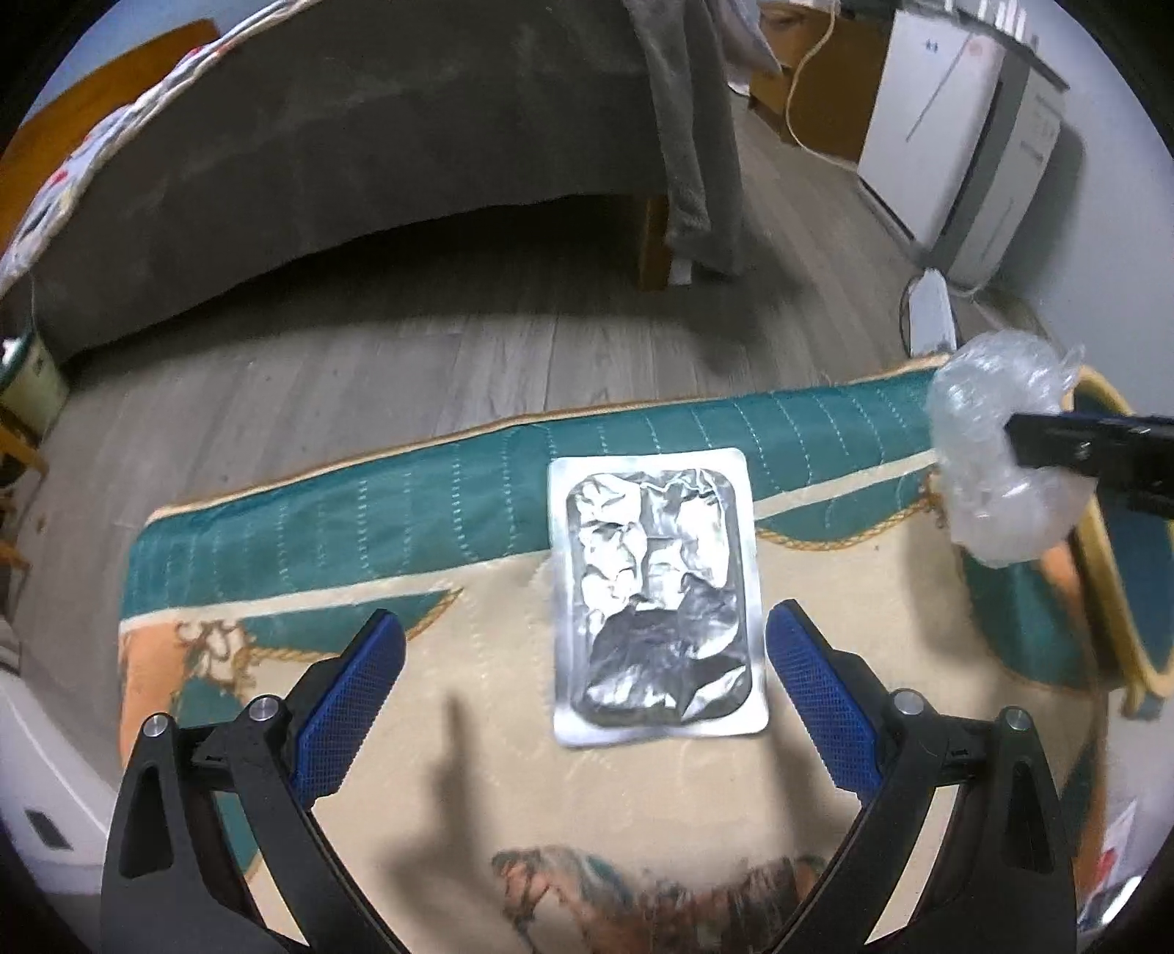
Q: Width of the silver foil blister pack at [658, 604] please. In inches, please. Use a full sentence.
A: The estimated width of the silver foil blister pack at [658, 604] is 2.6 inches.
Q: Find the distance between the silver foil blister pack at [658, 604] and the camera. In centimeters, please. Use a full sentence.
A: The distance between the lens and the silver foil blister pack at [658, 604] is 13.1 centimeters.
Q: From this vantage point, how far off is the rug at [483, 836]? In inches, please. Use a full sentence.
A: The rug at [483, 836] sits 4.4 inches from the camera.
